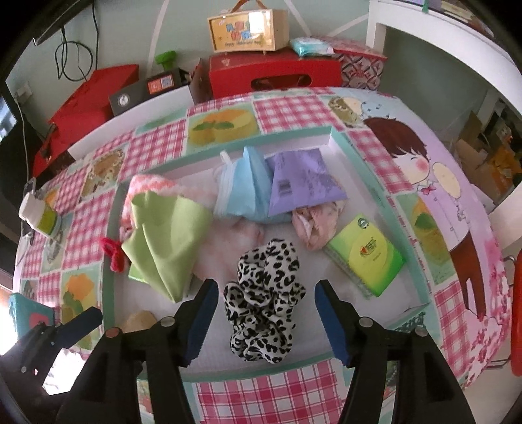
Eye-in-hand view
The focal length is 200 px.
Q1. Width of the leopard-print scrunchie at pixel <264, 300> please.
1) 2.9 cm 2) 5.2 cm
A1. 2)

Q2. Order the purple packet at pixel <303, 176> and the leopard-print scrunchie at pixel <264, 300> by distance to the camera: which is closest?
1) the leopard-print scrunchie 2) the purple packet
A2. 1)

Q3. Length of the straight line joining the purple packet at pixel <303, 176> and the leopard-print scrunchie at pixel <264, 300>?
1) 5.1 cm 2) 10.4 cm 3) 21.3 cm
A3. 2)

